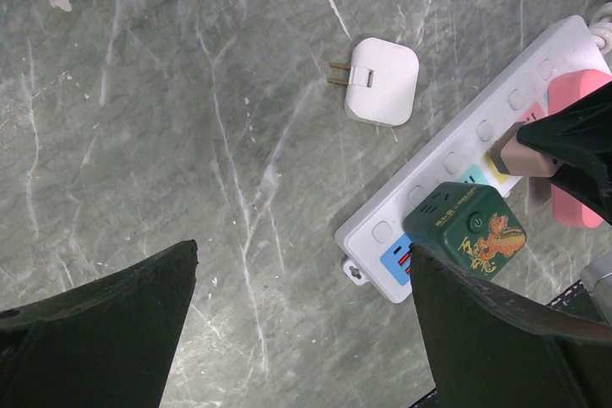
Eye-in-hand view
Looking at the pink plug and the power strip, the one closer to the robot's fingers is the power strip.
The left-right offset of the brown USB adapter with respect to the end effector is 15.3 cm to the right.
The brown USB adapter lies ahead of the gripper tips, along the gripper axis, by 11.8 cm.
